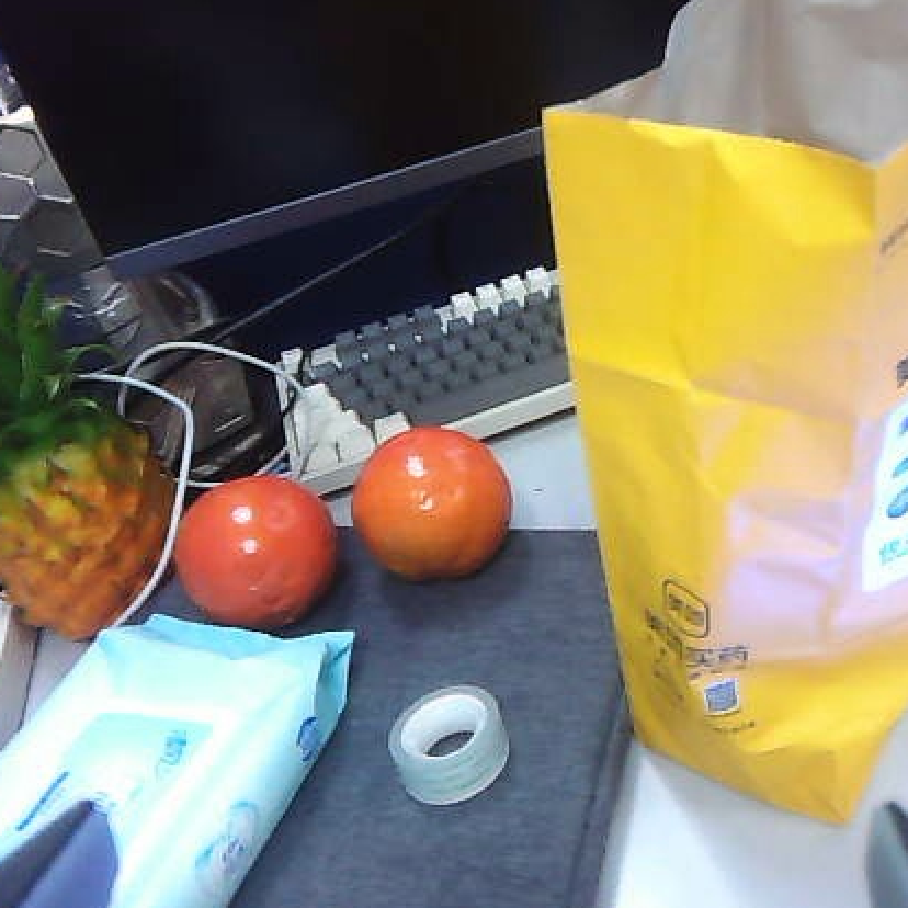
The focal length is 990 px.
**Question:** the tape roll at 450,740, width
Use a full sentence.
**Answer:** The real-world width of the tape roll at 450,740 is close to 4.6cm.

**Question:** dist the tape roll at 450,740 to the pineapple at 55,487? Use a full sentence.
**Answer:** The distance from the tape roll at 450,740 to the pineapple at 55,487 is 25.2cm.

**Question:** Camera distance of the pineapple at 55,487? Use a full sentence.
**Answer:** From the lens, the pineapple at 55,487 is about 51.0cm away.

